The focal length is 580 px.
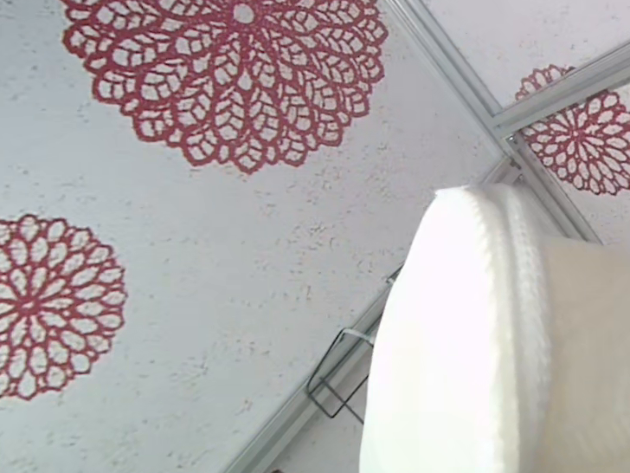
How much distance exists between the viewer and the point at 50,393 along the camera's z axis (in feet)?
2.30

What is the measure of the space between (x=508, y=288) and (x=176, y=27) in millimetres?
736

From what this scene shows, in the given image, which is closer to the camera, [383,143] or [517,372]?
[517,372]

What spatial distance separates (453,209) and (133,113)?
0.68 metres

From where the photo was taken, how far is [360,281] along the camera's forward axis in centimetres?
78.5

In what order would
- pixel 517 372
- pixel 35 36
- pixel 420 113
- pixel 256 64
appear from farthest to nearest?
1. pixel 420 113
2. pixel 256 64
3. pixel 35 36
4. pixel 517 372

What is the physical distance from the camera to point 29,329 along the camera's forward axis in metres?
0.70

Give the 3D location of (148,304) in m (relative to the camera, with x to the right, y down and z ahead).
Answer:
(-0.168, 0.067, 0.728)

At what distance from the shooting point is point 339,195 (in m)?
0.79

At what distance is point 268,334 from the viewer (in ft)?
2.47

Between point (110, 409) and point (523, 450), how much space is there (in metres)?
0.69

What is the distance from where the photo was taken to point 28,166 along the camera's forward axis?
715 millimetres

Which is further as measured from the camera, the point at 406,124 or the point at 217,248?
the point at 406,124

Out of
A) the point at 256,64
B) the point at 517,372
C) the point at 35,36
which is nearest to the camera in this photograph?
the point at 517,372

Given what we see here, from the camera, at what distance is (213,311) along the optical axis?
2.432 feet

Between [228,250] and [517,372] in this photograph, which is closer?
[517,372]

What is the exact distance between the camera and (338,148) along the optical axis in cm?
79.5

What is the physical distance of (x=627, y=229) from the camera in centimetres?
78.0

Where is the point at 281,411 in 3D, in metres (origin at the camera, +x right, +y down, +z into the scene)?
(-0.029, 0.186, 0.728)

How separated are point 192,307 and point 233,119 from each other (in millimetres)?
213

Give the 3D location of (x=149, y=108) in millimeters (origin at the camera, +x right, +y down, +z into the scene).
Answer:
(-176, -139, 746)

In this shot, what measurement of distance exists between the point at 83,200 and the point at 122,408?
20.9cm

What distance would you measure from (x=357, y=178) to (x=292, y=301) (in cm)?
17.0
